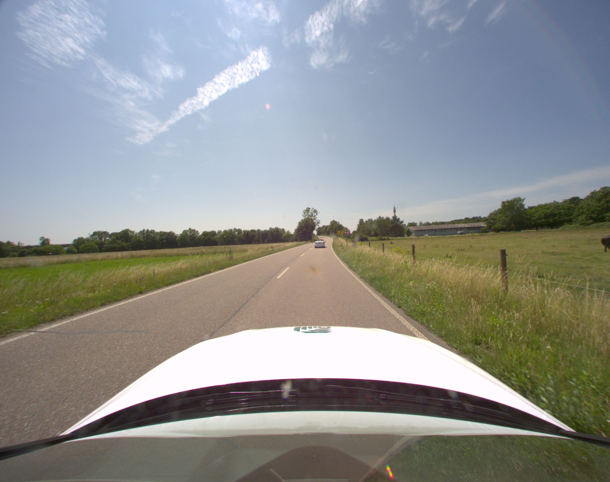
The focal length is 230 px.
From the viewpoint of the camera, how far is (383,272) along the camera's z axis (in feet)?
27.4

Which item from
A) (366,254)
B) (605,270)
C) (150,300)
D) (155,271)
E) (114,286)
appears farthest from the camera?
(366,254)

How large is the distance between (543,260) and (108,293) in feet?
75.4

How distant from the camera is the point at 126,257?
135 ft

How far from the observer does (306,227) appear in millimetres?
77289

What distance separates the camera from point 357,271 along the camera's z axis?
10652mm

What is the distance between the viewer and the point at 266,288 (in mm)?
7345

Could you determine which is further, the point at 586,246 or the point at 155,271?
the point at 586,246

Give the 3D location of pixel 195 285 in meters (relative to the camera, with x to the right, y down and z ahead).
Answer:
(-3.97, 1.57, 7.97)

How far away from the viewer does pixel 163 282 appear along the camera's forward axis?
8.15 metres

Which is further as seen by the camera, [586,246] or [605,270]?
[586,246]

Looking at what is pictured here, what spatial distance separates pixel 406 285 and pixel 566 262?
15.3 meters

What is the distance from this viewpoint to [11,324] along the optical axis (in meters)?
4.19

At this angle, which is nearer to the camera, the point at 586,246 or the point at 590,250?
the point at 590,250

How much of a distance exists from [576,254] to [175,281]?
86.7 ft

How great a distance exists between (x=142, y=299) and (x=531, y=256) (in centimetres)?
2419

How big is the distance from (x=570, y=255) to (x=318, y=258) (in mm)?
18695

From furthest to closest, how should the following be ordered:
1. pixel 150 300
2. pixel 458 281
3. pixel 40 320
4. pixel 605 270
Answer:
pixel 605 270 → pixel 458 281 → pixel 150 300 → pixel 40 320

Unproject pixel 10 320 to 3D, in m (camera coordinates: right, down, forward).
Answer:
(-5.80, 1.55, 4.43)

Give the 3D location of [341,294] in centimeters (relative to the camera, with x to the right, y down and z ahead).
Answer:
(91, 152, 638)

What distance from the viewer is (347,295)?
20.7 ft

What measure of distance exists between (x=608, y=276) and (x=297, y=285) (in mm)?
13192

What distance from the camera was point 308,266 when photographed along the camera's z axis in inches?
528
